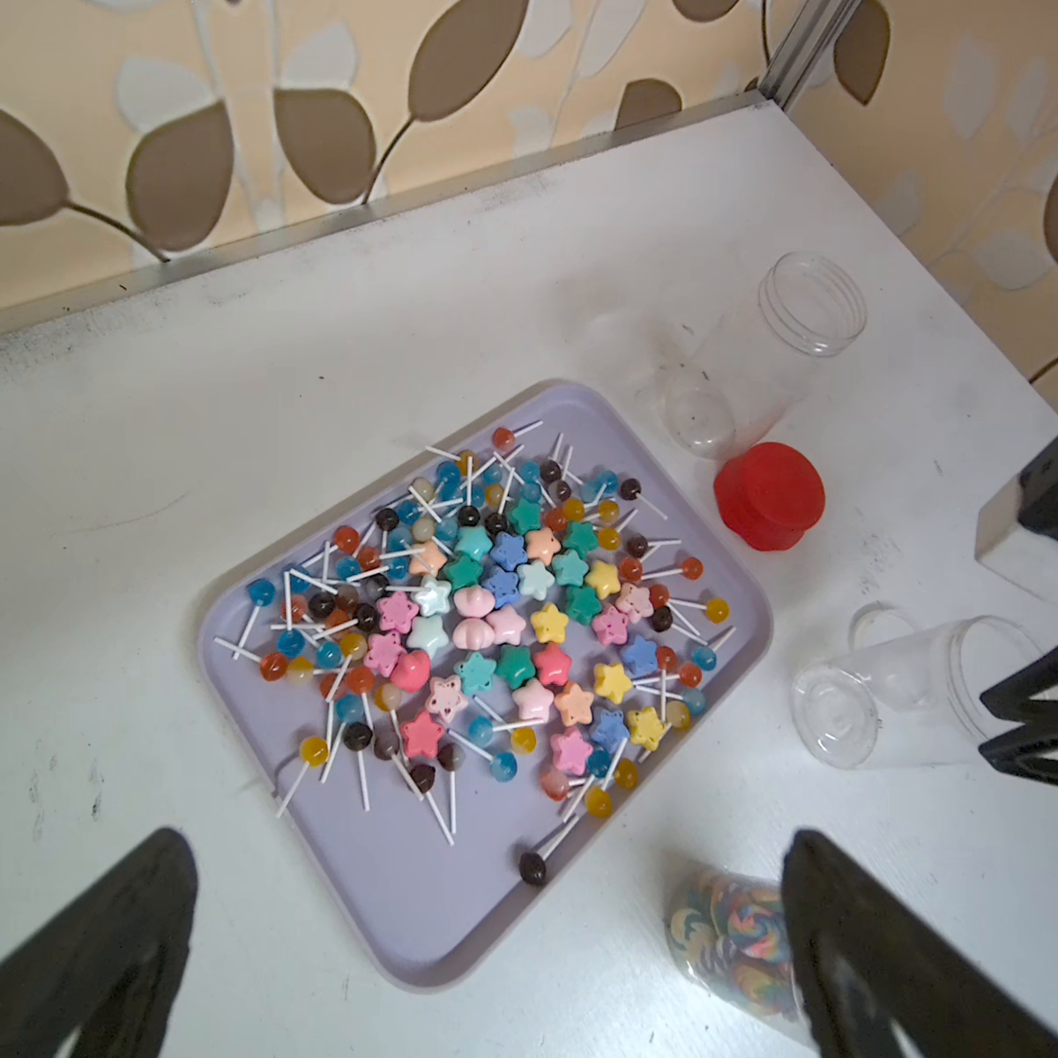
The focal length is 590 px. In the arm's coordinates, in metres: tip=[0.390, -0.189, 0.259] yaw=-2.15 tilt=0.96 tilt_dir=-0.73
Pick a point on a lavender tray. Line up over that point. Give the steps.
Lavender tray: pixel (431, 897)
Where the gripper would land: (392, 853)
Gap right in the image ≈ 0.021 m
Gap up in the image ≈ -0.020 m
Image right, in the arm's axes = (cos(yaw), sin(yaw)) = (cos(-2.15), sin(-2.15)) = (-0.547, -0.837)
Image up, in the arm's axes = (-sin(yaw), cos(yaw)) = (0.837, -0.547)
Move = gap right × image right + gap up × image up = 0.021 × (-0.547, -0.837) + (-0.020) × (0.837, -0.547) = (-0.028, -0.007) m
New position = tip + move = (0.390, -0.189) + (-0.028, -0.007) = (0.362, -0.196) m
Distance to move = √((-0.028)² + (-0.007)²) = 0.029 m
Lined up before moving (within 0.02 m)? 0.029 ≥ 0.02, so no
